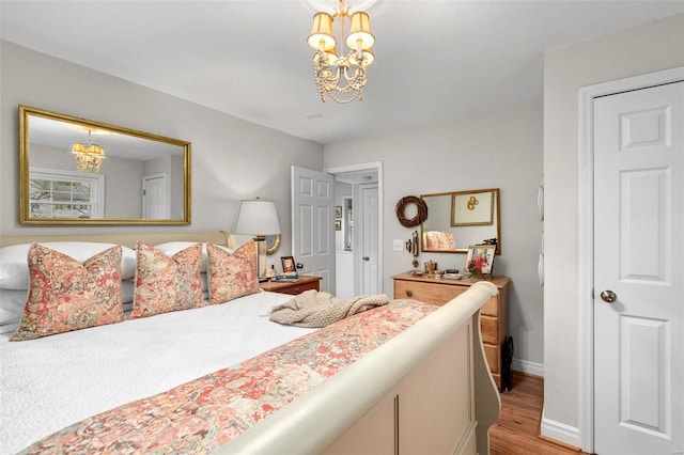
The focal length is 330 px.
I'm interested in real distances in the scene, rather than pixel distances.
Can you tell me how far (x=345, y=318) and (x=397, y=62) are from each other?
66.0 inches

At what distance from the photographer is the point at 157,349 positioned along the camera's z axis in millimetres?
1368

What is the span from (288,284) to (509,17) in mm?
2466

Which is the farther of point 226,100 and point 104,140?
point 226,100

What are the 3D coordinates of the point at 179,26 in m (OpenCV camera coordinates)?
(-0.87, -1.08, 1.78)

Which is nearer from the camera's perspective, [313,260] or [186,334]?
[186,334]

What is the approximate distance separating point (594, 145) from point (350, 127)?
2.26 m

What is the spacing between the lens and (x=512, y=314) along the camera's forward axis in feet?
10.0

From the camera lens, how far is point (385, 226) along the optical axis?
3.82m

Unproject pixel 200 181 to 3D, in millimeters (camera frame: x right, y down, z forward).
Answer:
(-1238, -407, 2906)

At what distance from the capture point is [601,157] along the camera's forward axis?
188 centimetres

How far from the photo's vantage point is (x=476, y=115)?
3242 mm

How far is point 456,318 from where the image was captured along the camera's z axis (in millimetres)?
1131

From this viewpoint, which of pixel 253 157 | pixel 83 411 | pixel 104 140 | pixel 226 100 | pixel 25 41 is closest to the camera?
pixel 83 411

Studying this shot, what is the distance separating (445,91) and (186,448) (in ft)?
9.17

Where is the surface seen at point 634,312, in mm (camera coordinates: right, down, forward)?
(1592, 463, 1810)

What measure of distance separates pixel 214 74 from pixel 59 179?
3.94 feet

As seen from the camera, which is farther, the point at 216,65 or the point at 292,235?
the point at 292,235

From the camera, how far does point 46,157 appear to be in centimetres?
205

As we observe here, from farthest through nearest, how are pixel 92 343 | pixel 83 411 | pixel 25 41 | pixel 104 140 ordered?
1. pixel 104 140
2. pixel 25 41
3. pixel 92 343
4. pixel 83 411

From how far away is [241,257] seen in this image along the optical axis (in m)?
2.40

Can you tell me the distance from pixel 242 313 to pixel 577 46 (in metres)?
2.50

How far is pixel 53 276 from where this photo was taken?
154 cm
